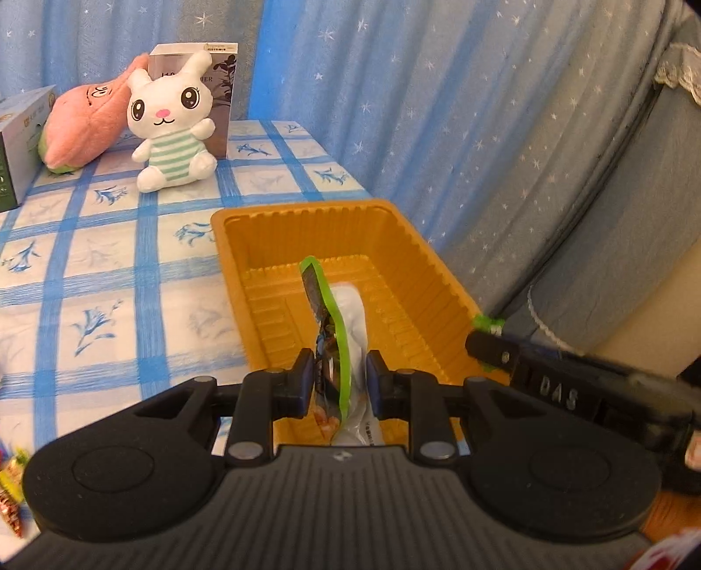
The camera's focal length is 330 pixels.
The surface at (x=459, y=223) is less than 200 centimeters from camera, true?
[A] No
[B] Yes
B
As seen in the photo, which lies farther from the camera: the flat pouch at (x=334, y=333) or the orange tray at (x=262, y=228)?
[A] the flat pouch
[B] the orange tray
B
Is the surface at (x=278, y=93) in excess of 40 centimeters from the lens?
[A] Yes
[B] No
A
